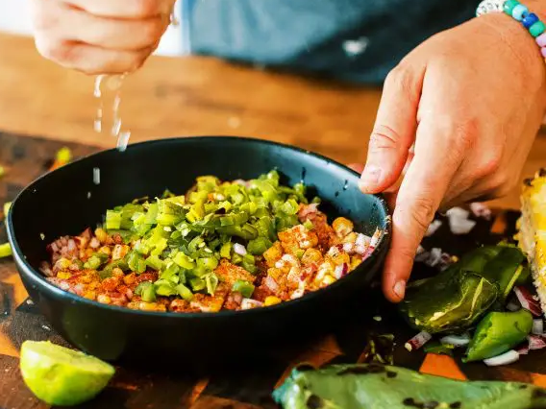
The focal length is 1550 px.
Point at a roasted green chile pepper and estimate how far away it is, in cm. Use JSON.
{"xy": [448, 300], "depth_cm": 87.1}
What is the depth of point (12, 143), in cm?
112.0
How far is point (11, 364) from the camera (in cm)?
84.9
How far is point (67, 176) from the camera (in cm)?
94.3
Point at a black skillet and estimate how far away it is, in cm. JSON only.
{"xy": [178, 174], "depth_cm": 98.1}
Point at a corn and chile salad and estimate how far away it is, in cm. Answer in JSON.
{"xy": [210, 249], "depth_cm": 87.6}
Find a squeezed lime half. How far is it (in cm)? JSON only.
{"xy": [62, 372], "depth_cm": 79.7}
